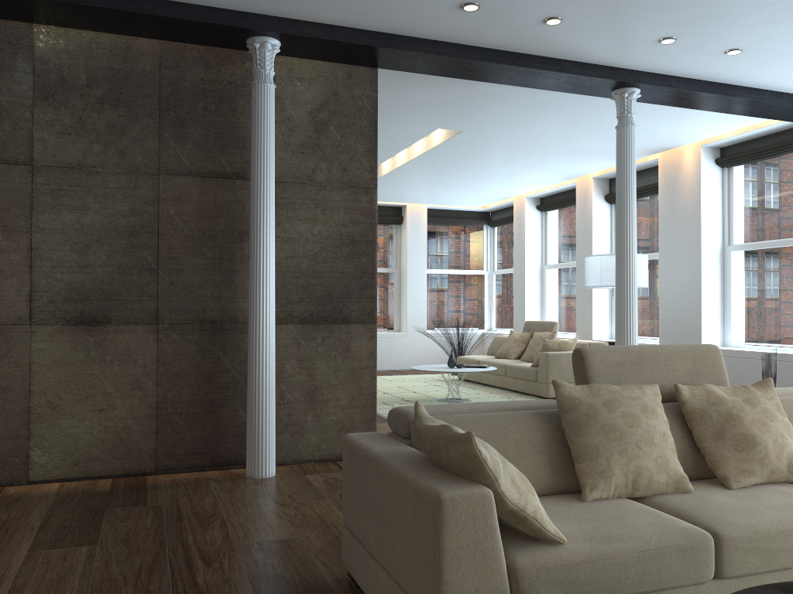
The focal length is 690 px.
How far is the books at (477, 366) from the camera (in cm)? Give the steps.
Edge pixels: (463, 366), (488, 366)
Real span ≈ 29.6 cm
Span in pixels = 488 - 463 = 25 px
Depth = focal length * real span / span in pixels = 690 * 29.6 / 25 = 817.0 cm
